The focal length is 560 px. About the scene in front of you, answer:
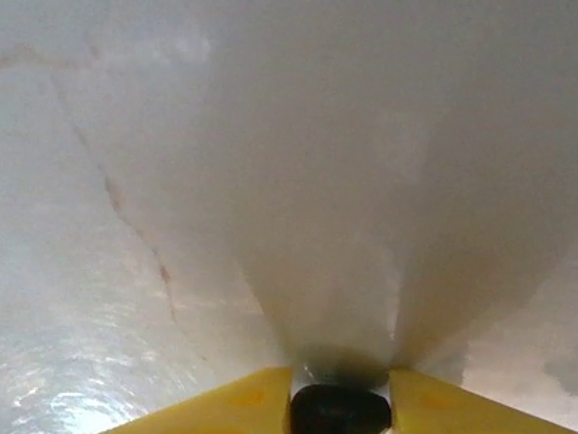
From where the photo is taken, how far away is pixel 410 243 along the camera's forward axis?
6.7 centimetres

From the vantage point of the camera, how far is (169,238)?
0.075 meters

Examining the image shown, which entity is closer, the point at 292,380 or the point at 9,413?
the point at 292,380

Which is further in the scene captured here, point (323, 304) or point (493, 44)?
point (323, 304)

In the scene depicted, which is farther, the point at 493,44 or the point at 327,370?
the point at 327,370

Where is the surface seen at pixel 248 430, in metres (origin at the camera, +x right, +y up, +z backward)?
(-0.005, -0.027, -0.072)

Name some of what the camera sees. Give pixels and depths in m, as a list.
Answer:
- table (312,70): 0.052 m
- black earbud (336,424): 0.086 m

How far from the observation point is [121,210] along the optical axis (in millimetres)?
73

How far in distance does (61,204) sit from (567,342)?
0.235 feet

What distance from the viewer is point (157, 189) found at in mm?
68

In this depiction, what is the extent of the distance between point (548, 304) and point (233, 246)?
42 millimetres

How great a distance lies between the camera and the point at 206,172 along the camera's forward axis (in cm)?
6.5

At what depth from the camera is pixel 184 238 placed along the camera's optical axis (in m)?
0.075

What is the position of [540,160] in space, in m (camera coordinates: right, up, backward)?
(0.026, 0.006, -0.055)

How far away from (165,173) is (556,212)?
0.045 metres

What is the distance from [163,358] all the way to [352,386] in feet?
0.110

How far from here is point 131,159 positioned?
66 mm

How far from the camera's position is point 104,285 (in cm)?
8.7
